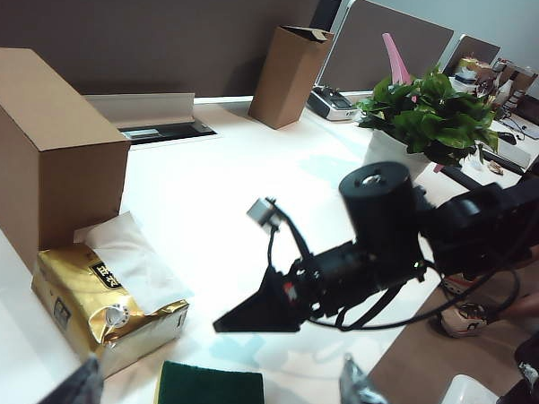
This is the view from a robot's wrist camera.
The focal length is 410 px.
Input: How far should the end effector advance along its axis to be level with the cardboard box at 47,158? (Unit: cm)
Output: 27.8 centimetres
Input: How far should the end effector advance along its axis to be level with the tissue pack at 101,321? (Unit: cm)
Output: 21.4 centimetres
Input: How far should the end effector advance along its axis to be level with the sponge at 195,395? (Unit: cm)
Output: 18.4 centimetres
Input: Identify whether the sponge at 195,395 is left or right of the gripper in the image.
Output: left
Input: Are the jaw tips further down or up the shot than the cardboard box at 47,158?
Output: down
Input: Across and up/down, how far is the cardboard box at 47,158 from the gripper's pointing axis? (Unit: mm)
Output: left 184 millimetres; down 57 millimetres
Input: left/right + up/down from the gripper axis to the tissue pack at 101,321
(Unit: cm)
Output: left 13.8 centimetres; down 19.2 centimetres
